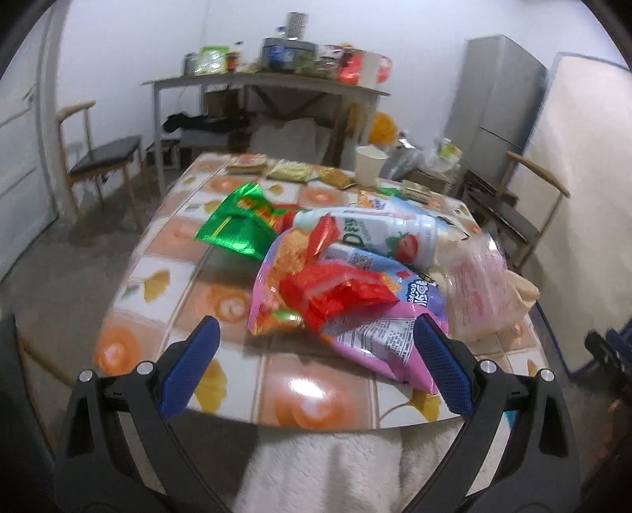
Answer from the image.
### closest to cam between the spot at <286, 193> and the pink snack bag located at <379, 336>?
the pink snack bag located at <379, 336>

### How far is the spot at <433, 134> from me, looking through this camera?
1.983 m

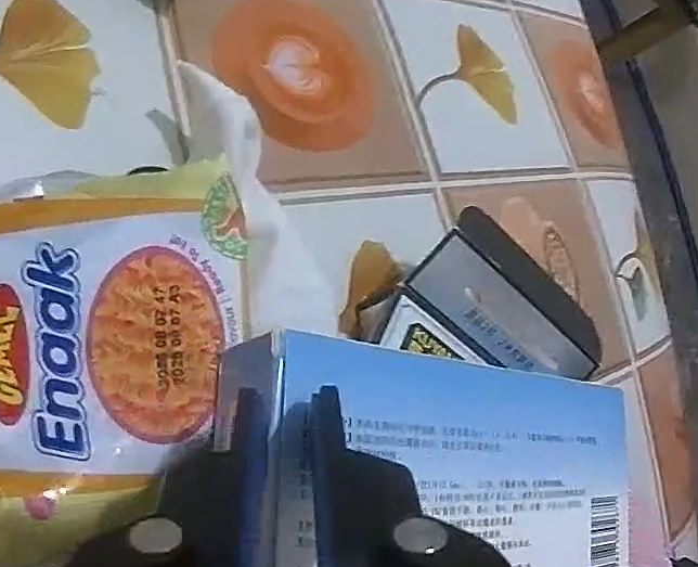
### closest to cam between the spot at <644, 128> and the yellow Enaak wrapper located at <60, 371>?
the yellow Enaak wrapper located at <60, 371>

### How far is the spot at <55, 68> from me, looking through this camera?
0.183 m

